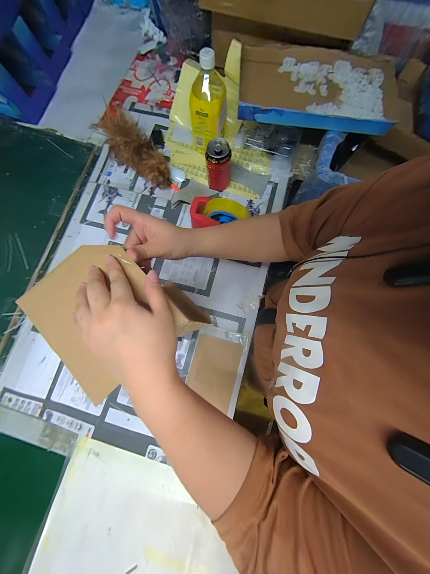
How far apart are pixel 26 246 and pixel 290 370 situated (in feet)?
2.373

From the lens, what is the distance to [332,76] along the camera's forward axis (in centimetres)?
47.7

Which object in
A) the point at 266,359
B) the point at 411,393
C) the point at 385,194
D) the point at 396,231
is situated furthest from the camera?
the point at 266,359

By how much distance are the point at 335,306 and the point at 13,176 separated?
2.978 feet

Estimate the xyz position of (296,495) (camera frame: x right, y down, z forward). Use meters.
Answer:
(0.074, 0.189, 0.172)

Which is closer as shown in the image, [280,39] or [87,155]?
[280,39]

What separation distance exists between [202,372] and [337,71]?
0.817 meters

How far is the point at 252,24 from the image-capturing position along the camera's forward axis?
458 mm

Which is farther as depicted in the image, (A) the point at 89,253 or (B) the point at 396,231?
(A) the point at 89,253

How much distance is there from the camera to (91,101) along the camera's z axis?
640 millimetres

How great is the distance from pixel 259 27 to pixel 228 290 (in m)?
0.647

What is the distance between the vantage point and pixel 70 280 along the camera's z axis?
0.219 m

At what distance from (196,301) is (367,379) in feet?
1.256

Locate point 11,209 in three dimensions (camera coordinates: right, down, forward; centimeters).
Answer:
(-60.2, -22.8, 56.0)

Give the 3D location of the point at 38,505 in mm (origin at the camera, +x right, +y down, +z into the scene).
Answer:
(-934, 1154, 999)

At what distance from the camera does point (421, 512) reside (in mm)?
109

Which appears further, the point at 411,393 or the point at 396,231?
the point at 396,231

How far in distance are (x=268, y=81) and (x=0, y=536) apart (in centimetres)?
199.8

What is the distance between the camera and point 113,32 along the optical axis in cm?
70.0

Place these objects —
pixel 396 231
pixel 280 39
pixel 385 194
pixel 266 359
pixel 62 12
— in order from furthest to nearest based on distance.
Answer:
pixel 62 12, pixel 280 39, pixel 266 359, pixel 385 194, pixel 396 231

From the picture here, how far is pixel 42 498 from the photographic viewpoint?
103.0cm

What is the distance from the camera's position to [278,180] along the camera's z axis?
555mm

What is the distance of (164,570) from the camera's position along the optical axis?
386 mm
